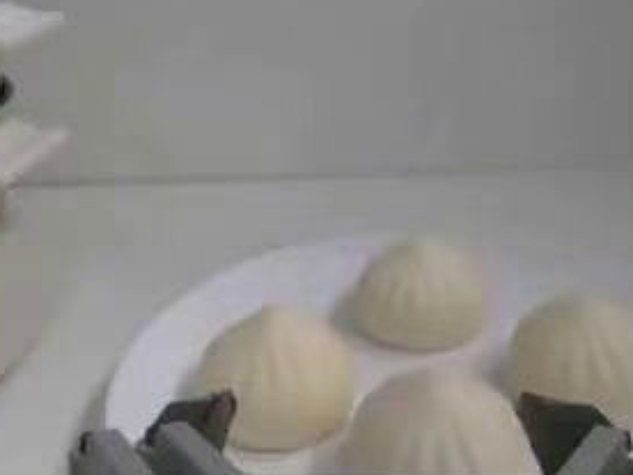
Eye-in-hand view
**Question:** Can you tell how far the spot at pixel (526, 40) is from the camera?
**Answer:** 668 millimetres

**Question:** Between the spot at pixel (301, 409) and the spot at pixel (306, 205), what's closest to the camera?
**Answer:** the spot at pixel (301, 409)

**Question:** Can you tell how much farther the camera is from the spot at pixel (186, 161) than from the spot at pixel (560, 267)?
**Answer:** 213 millimetres

**Question:** If I'm looking through this camera, how far away is the spot at pixel (223, 359)?
**Answer:** 360 millimetres

**Question:** Judging from the image, how far is the spot at pixel (186, 161) from the spot at pixel (560, 267)?
**Answer:** 367 millimetres

**Question:** For this image, determine the depth of the spot at pixel (546, 193).
**Answer:** 660 millimetres

